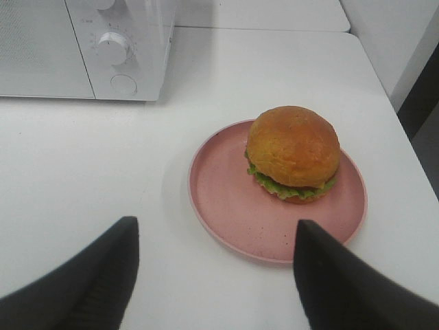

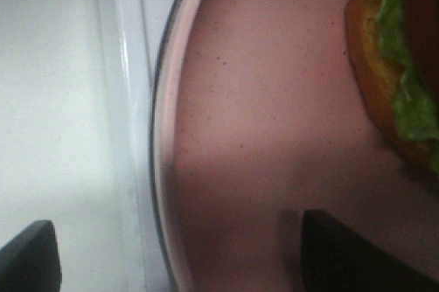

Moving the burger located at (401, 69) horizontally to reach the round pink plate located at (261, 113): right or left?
Left.
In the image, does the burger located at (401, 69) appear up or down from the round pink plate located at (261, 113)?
Up.
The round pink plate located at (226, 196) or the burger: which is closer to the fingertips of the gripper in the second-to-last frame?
The burger.
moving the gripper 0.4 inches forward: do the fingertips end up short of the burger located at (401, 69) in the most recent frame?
Yes.
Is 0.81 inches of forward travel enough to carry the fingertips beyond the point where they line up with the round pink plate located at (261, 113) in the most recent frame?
No.
